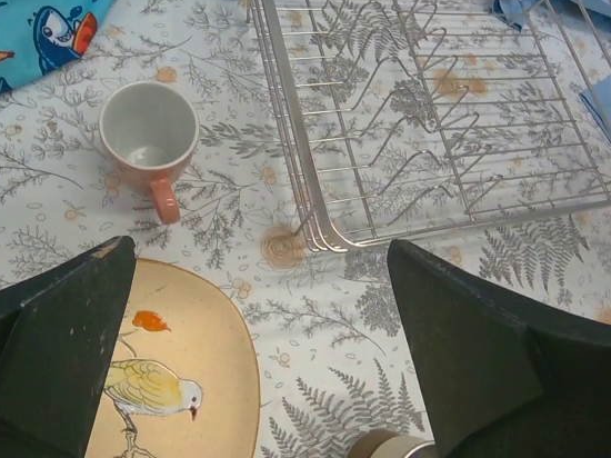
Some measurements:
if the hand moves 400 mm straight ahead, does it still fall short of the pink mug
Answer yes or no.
No
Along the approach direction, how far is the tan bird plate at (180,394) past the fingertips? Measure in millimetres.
Approx. 10 mm
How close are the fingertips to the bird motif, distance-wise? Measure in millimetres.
Approx. 227 mm
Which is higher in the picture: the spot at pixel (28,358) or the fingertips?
The fingertips
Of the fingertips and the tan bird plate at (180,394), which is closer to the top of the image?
The fingertips
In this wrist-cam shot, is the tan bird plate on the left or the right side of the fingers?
Left
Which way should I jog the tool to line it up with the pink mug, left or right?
Left
